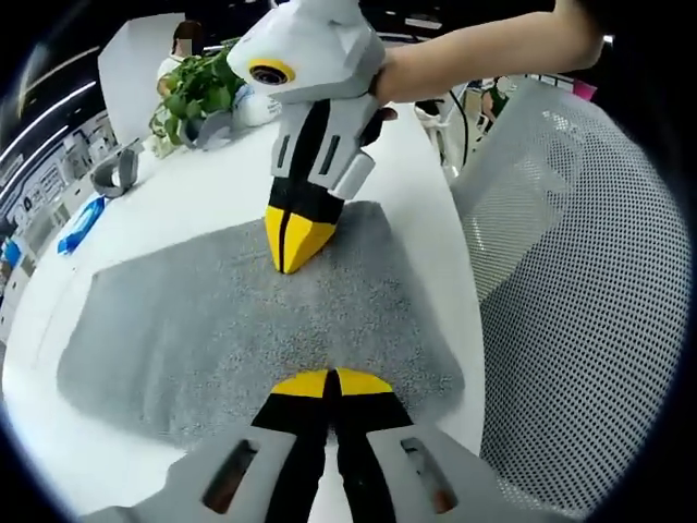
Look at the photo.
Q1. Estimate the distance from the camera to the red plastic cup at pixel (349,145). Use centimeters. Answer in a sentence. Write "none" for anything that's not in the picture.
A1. none

Q2. Under 6.8 cm from the camera, the grey towel at pixel (251,327)? Write "none" for anything that's not in the picture.
A2. no

Q3. From the camera, how far is the potted plant in centimeters? Answer in a sentence. Write "none" for anything that's not in the picture.
A3. The distance between the lens and the potted plant is 37.0 cm.

